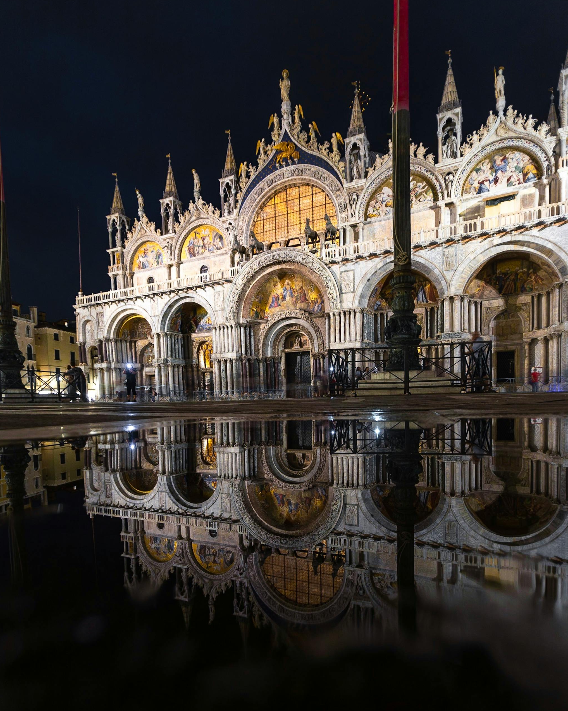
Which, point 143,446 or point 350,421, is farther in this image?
point 350,421

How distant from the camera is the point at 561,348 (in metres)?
12.6

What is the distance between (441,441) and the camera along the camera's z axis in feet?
7.08

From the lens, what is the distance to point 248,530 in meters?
0.98

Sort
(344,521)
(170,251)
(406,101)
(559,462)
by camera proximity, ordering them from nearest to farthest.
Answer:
(344,521), (559,462), (406,101), (170,251)

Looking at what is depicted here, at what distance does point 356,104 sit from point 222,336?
1242 cm

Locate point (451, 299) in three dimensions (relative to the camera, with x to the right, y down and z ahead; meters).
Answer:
(6.11, -2.04, 13.73)

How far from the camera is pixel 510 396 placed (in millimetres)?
7501

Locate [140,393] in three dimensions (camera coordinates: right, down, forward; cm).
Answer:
(-820, 217, 2145)

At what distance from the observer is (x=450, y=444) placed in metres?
2.06

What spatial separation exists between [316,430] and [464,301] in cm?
1261

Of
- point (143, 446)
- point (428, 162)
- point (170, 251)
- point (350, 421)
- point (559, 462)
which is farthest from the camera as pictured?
point (170, 251)

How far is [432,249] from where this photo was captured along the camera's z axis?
14080 millimetres

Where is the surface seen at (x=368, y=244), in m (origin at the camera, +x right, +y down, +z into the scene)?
(3.40, -4.47, 15.14)

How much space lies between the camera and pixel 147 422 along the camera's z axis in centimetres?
397

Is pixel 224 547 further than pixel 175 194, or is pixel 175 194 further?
pixel 175 194

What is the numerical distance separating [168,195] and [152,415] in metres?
20.7

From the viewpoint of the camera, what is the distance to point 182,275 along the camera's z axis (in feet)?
70.1

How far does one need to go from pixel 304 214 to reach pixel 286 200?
1.29 m

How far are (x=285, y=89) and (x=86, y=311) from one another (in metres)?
15.9

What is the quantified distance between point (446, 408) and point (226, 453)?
337 cm

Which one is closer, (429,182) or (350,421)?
(350,421)

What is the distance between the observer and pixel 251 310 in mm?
18154
